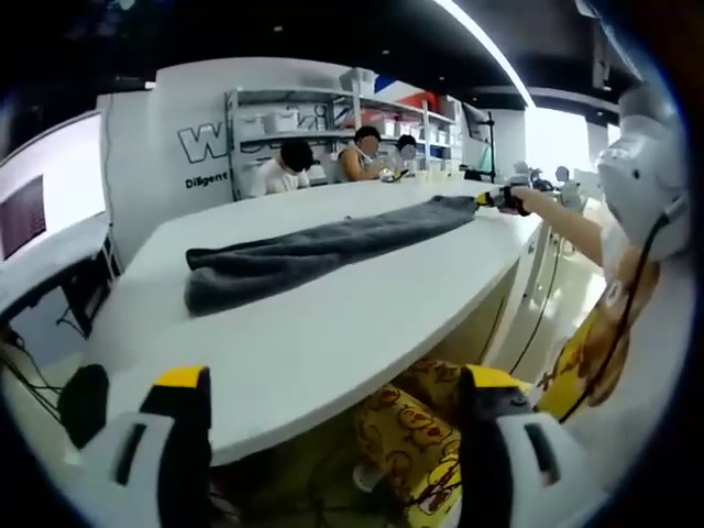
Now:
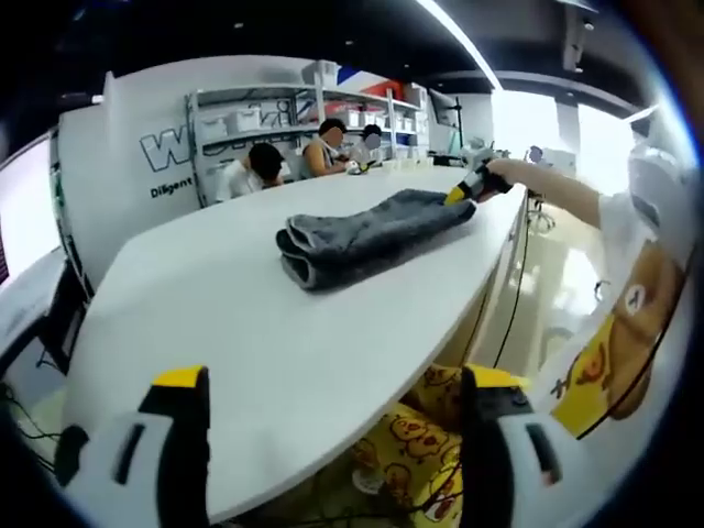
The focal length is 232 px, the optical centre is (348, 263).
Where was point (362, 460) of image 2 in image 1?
[367, 451]
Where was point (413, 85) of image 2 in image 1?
[448, 97]
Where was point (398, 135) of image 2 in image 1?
[432, 148]
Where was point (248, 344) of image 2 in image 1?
[281, 305]
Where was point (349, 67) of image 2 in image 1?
[385, 76]
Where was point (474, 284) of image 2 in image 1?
[486, 277]
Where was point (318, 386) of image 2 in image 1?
[340, 339]
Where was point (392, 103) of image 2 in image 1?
[427, 115]
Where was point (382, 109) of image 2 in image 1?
[417, 120]
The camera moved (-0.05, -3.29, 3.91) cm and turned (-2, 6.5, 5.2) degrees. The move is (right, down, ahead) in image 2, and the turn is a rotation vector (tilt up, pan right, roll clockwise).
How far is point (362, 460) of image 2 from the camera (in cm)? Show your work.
Same point in image 1: (367, 451)
Lens distortion: too large to triangulate
Estimated depth ≈ 32.5 cm
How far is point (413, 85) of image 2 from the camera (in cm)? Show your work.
Same point in image 1: (448, 97)
Lens distortion: too large to triangulate
Estimated depth ≈ 427.3 cm
